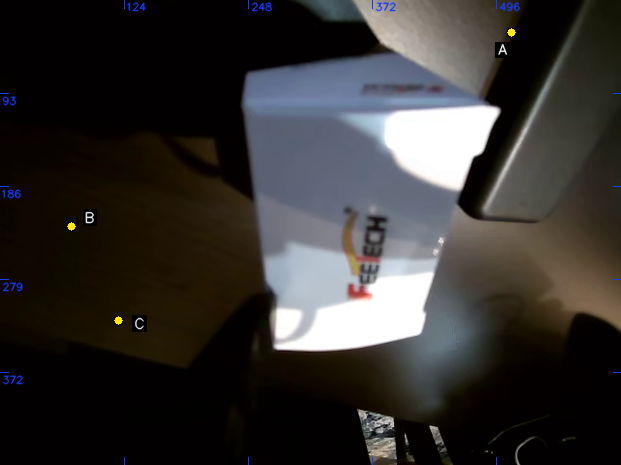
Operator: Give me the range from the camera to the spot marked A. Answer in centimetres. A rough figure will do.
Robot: 9 centimeters
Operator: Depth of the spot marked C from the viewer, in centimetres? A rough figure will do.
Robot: 15 centimeters
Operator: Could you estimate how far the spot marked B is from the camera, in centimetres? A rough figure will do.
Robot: 13 centimeters
